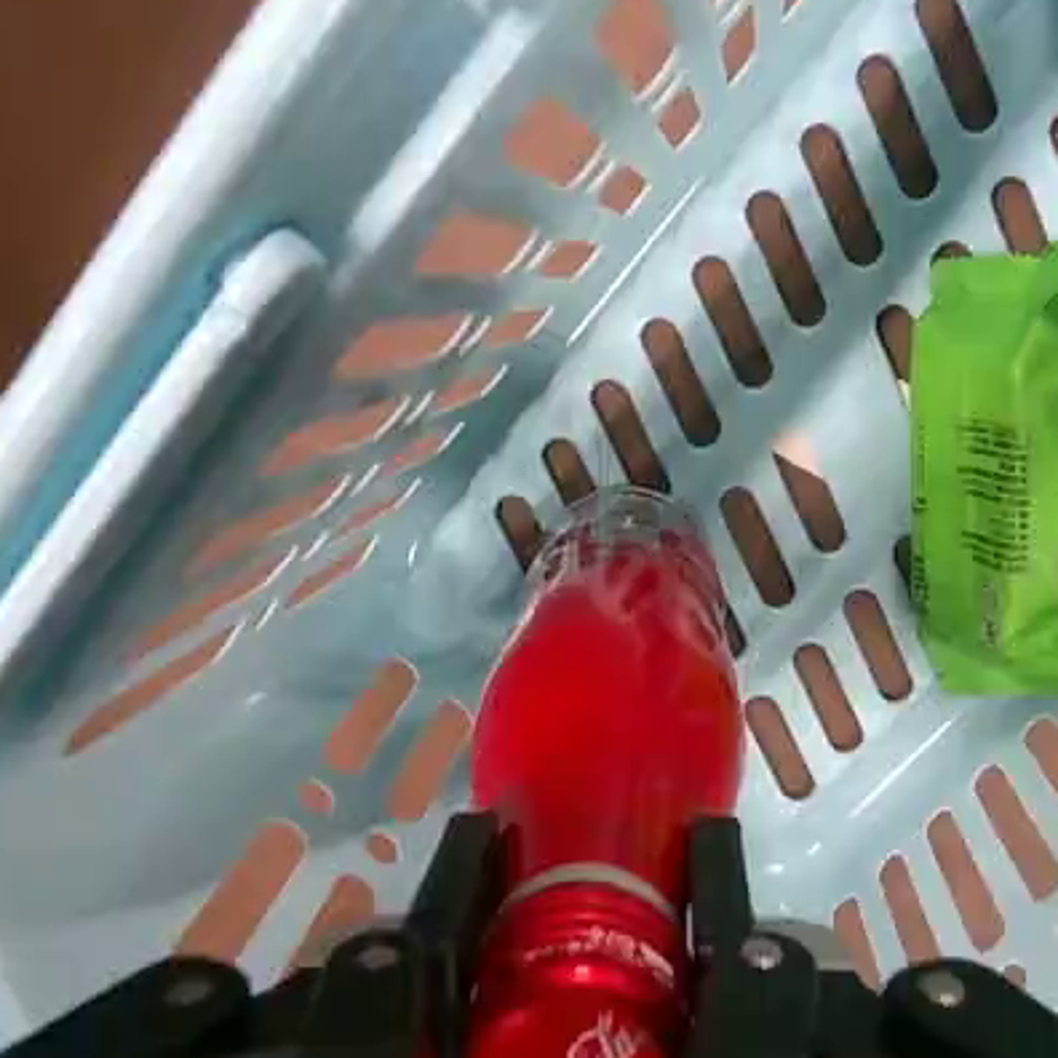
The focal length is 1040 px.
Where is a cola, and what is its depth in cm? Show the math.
Location: (602, 741)
Edge pixels: (483, 811), (724, 816)
Span in pixels = sqrt((724 - 483)^2 + (816 - 811)^2) = 241 px
True span: about 3.4 cm
Depth = focal length * true span / span in pixels = 1040 * 3.4 / 241 = 14.7 cm
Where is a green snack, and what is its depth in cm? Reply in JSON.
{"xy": [1024, 506], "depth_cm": 24.0}
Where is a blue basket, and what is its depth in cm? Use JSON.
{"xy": [148, 404], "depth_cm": 11.2}
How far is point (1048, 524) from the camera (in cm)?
24.0
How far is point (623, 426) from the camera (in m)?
0.290
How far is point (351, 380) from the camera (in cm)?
15.2
